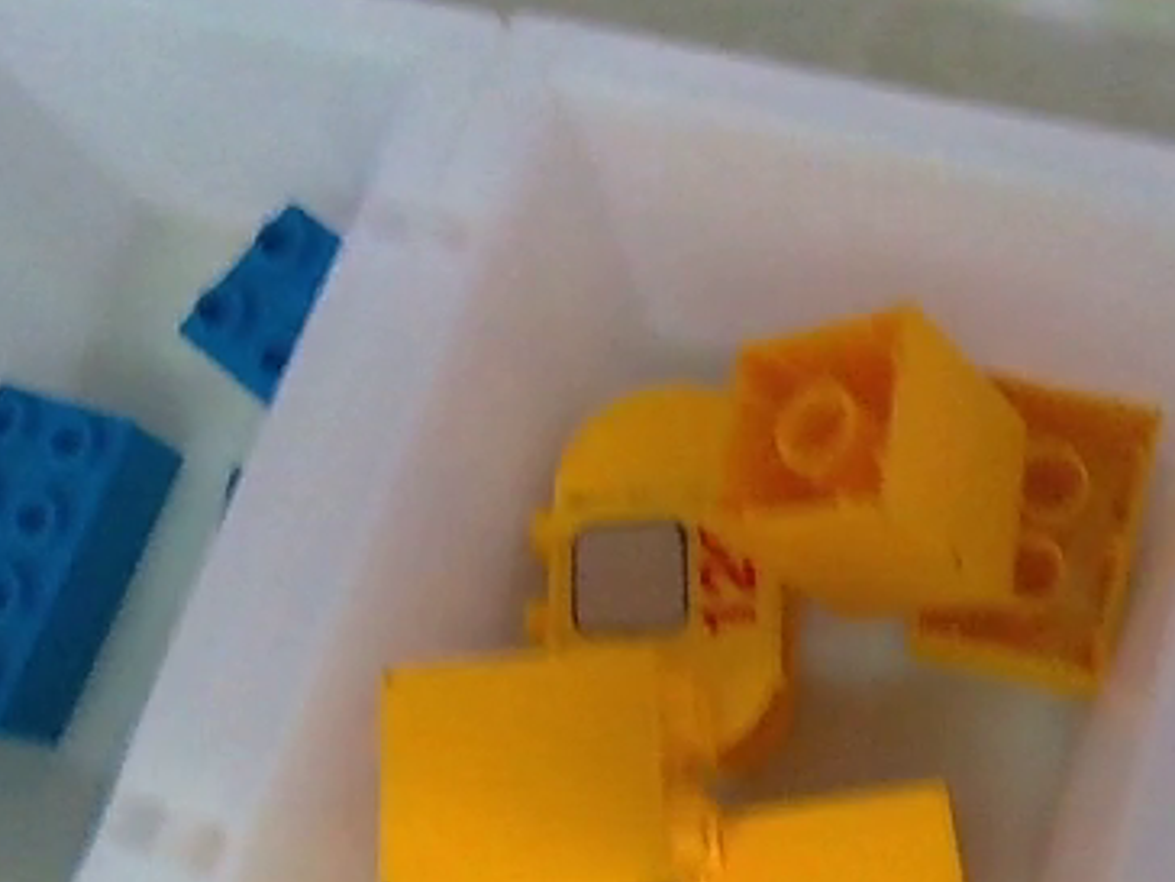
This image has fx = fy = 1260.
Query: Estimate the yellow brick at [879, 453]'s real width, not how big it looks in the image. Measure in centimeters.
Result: Just about 4.7 centimeters.
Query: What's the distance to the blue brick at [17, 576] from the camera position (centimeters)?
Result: It's 23.5 centimeters away.
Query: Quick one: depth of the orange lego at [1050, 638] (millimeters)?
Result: 205 millimeters or so.
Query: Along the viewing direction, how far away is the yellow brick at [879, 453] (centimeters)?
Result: Looks like 17.8 centimeters.
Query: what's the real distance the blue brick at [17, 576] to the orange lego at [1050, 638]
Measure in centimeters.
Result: Around 18.9 centimeters, point to point.
